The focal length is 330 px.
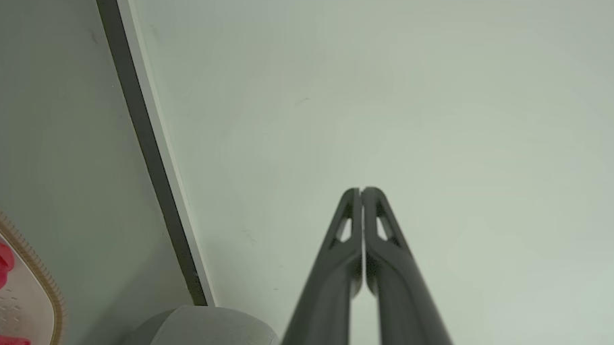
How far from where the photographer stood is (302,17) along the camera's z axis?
1.982 feet

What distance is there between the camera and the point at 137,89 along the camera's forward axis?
716 millimetres

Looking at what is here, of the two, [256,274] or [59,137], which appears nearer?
[59,137]

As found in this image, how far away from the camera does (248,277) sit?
94.8 centimetres

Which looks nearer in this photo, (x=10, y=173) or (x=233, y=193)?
(x=10, y=173)

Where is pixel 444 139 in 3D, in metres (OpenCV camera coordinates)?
(0.292, -0.071, 0.666)

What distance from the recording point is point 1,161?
0.503m

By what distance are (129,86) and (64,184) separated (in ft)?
0.756

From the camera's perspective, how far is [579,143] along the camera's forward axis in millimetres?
618

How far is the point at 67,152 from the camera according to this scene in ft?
1.999

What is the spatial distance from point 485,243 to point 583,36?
1.642ft

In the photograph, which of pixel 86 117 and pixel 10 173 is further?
pixel 86 117

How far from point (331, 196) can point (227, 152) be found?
0.253 metres

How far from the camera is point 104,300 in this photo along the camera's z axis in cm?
69.8

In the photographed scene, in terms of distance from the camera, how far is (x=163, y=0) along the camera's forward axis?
63.2cm

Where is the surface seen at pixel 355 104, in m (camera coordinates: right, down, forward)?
(0.099, -0.139, 0.663)

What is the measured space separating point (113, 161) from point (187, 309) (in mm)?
352
